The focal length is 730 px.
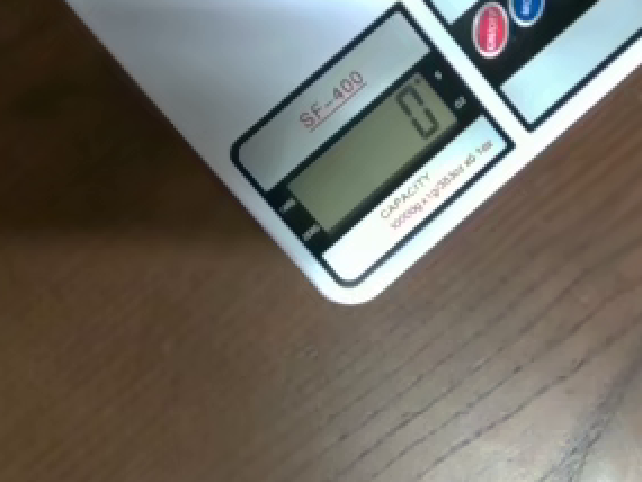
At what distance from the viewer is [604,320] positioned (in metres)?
0.237

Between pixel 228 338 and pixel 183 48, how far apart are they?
9.0 centimetres

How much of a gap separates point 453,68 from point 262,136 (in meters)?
0.060

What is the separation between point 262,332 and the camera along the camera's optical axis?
0.235 metres

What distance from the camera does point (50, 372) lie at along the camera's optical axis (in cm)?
23.3

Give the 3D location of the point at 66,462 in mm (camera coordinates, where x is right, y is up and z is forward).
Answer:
(-81, -71, 233)

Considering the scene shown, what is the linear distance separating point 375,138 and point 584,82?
6.7 cm

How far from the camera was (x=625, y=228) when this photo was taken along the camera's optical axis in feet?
0.778

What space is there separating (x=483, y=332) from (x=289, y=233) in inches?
2.84

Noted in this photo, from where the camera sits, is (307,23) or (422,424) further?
(422,424)

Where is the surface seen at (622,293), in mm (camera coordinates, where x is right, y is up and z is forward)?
(98, -17, 237)

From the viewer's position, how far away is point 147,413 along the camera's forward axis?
23.4 centimetres

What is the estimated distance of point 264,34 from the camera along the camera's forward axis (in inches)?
8.32

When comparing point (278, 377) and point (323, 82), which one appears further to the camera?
point (278, 377)

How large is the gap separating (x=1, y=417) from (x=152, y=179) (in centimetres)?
9.0

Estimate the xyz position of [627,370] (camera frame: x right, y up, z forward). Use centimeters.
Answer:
(10.0, -4.2, 23.7)

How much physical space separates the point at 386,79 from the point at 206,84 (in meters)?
0.053

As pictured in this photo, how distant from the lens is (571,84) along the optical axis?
8.71 inches

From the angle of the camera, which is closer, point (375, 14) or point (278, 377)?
point (375, 14)

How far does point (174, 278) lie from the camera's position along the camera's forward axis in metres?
0.234

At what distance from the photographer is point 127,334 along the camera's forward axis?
0.234 meters
